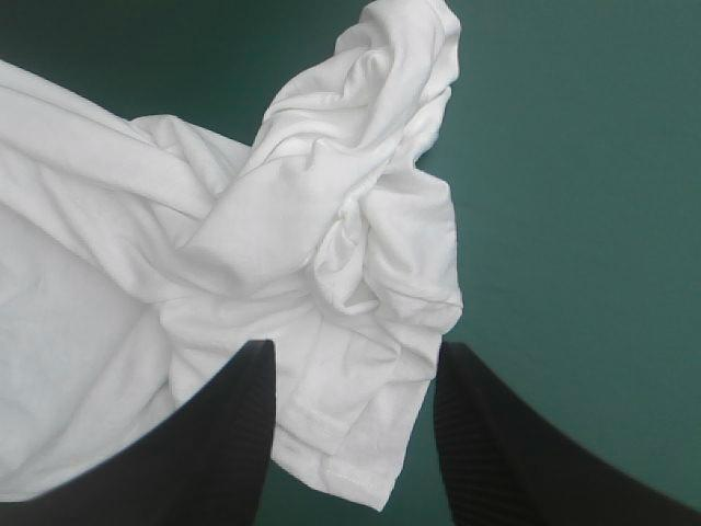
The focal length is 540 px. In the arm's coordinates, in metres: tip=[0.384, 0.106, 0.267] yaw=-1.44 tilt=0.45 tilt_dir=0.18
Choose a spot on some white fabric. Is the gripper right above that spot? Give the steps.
White fabric: at (164, 243)
Going straight down, the gripper lands at: (358, 321)
Offset right in the image ≈ -0.111 m
Offset up in the image ≈ 0.043 m
Image right, in the arm's axes = (cos(yaw), sin(yaw)) = (cos(-1.44), sin(-1.44)) = (0.130, -0.991)
Image up, in the arm's axes = (-sin(yaw), cos(yaw)) = (0.991, 0.130)
Move = offset right × image right + offset up × image up = -0.111 × (0.130, -0.991) + 0.043 × (0.991, 0.130) = (0.028, 0.116) m
Goal = tip + move = (0.384, 0.106) + (0.028, 0.116) = (0.412, 0.222) m
Distance to move = √(0.028² + 0.116²) = 0.119 m
Lined up (within 0.02 m)? 0.119 ≥ 0.02, so no
